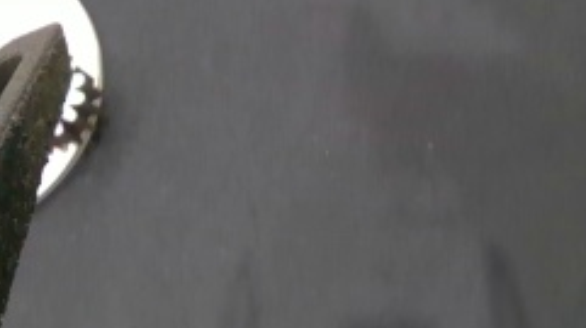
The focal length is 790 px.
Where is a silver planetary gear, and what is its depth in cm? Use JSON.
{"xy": [88, 95], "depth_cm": 36.5}
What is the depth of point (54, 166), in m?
0.359
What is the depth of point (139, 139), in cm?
36.5
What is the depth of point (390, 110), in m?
0.358
